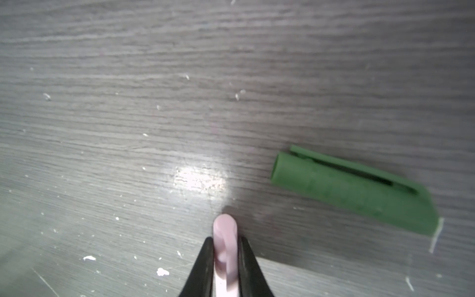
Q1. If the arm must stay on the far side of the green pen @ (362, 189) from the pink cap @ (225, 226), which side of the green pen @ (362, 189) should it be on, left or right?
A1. right

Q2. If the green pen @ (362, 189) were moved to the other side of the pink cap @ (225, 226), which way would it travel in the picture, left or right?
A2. left

